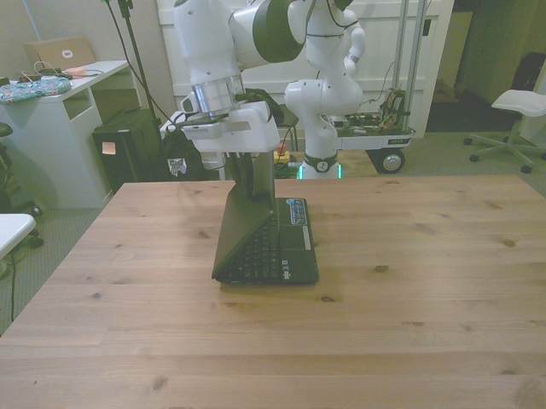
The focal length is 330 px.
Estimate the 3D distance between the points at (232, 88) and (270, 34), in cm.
10.0
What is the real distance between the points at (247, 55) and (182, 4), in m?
0.125
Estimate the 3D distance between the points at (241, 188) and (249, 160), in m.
0.060
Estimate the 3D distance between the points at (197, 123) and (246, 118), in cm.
13.2
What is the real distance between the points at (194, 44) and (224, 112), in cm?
11.1
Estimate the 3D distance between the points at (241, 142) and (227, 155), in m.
0.061
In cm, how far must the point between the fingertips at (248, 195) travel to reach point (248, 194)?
1.3
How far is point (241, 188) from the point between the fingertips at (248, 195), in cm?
2.3
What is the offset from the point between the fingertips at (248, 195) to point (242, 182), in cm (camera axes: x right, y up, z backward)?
-1.0, 2.4, 2.4
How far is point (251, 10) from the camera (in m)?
0.532
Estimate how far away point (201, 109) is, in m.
0.558
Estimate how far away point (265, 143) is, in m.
0.534
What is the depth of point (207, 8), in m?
0.491
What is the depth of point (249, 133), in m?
0.547
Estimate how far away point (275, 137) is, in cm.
54.4
